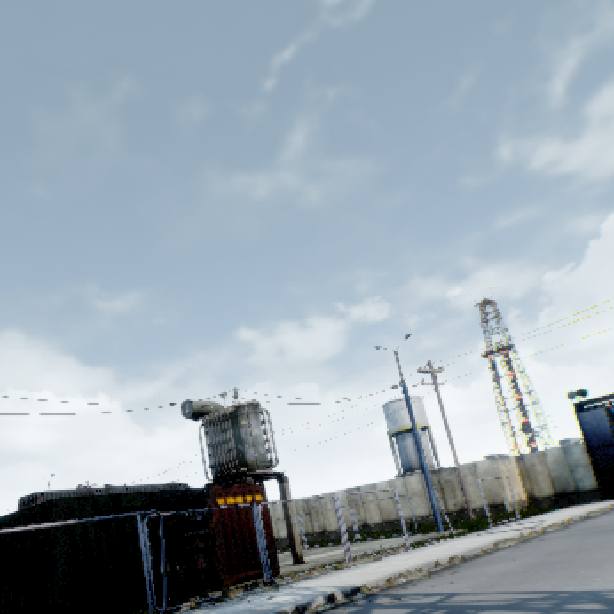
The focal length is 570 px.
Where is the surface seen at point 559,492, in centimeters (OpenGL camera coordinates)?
(1550, -1216, -3741)

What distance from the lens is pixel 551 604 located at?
800cm

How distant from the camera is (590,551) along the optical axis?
44.5 ft

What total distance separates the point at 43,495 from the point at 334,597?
26.4 meters

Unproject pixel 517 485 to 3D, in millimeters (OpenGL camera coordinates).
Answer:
(13189, -11984, -38000)

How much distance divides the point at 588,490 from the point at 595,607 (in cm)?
3291

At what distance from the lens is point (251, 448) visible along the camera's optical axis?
70.8ft

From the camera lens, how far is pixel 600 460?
3663cm

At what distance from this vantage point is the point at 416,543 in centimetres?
2259

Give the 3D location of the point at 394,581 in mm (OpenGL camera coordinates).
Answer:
(1955, -6417, -12727)

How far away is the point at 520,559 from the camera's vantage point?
13.8m

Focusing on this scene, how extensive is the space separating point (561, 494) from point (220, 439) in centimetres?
2558

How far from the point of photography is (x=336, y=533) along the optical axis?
137 feet

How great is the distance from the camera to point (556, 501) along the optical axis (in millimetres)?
37343

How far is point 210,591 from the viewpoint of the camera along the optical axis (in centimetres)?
1408

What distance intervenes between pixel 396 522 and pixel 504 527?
16423mm
